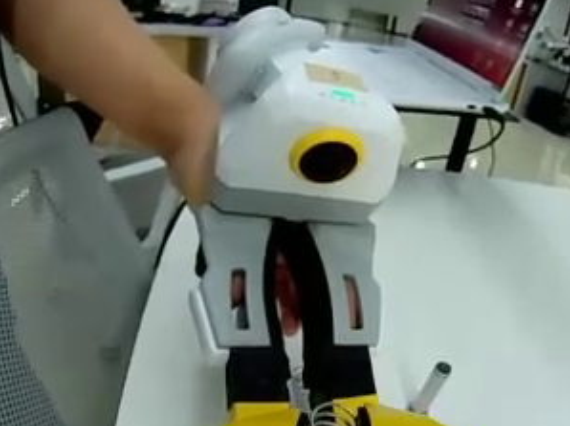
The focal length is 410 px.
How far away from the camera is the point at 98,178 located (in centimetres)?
31.7

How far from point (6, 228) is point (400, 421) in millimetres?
246

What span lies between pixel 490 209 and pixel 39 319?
0.57 m

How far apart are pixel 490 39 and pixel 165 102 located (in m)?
0.47

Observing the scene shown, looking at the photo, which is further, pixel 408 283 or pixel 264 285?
pixel 408 283

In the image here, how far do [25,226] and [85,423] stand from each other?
0.14 meters

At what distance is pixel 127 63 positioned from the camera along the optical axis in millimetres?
223

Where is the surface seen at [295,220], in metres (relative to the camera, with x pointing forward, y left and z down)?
(0.187, -0.005, 0.003)

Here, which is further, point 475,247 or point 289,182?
point 475,247

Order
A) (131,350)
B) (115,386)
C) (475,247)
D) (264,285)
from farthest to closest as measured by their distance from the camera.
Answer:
(475,247) > (131,350) > (115,386) > (264,285)

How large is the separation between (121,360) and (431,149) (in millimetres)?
2828

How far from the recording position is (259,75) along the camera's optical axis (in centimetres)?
15.1

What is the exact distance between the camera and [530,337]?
12.92 inches

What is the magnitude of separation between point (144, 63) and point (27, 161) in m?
0.11

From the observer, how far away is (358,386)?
0.15 m

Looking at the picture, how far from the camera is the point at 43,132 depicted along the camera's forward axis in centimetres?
25.5

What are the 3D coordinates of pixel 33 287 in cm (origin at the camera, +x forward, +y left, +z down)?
(22.5, 16.5, 4.6)

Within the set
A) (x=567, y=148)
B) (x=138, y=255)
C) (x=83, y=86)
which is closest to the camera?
(x=83, y=86)

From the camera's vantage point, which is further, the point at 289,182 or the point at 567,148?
the point at 567,148

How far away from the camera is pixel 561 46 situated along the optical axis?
3.94 meters

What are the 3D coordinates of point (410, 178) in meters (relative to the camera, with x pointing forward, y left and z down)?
(0.595, -0.189, -0.054)

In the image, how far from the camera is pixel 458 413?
0.848 ft

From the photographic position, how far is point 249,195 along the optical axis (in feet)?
0.53
